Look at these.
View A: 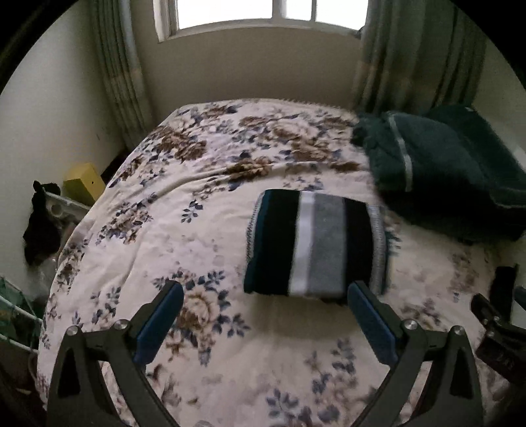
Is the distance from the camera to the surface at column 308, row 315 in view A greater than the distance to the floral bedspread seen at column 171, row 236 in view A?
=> No
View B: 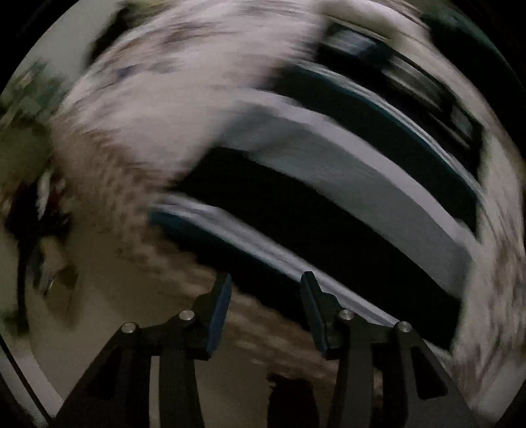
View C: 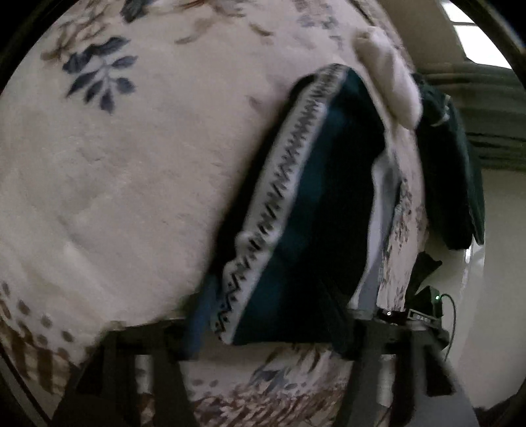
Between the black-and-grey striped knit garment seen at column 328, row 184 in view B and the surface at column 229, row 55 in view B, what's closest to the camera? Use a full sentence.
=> From the camera's viewpoint, the closer of the black-and-grey striped knit garment seen at column 328, row 184 in view B and the surface at column 229, row 55 in view B is the black-and-grey striped knit garment seen at column 328, row 184 in view B.
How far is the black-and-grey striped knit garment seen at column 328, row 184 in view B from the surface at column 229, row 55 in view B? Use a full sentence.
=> The distance of the black-and-grey striped knit garment seen at column 328, row 184 in view B from the surface at column 229, row 55 in view B is about 32.0cm.
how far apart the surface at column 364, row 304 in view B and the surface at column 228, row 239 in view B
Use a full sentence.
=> Between the surface at column 364, row 304 in view B and the surface at column 228, row 239 in view B, the distance is 18.7cm.
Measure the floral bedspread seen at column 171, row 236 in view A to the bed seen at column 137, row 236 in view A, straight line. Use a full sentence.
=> The estimated distance from the bed seen at column 137, row 236 in view A to the floral bedspread seen at column 171, row 236 in view A is 11.6cm.
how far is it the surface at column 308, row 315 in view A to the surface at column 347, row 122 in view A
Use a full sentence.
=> The distance separating the surface at column 308, row 315 in view A and the surface at column 347, row 122 in view A is roughly 83.1cm.
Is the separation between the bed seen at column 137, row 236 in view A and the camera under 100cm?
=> Yes
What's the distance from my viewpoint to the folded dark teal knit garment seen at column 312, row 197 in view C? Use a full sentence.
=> The folded dark teal knit garment seen at column 312, row 197 in view C appears at a camera distance of 12.6cm.
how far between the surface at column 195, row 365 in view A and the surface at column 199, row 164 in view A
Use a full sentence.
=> A straight line from the surface at column 195, row 365 in view A to the surface at column 199, row 164 in view A would be 61.9cm long.
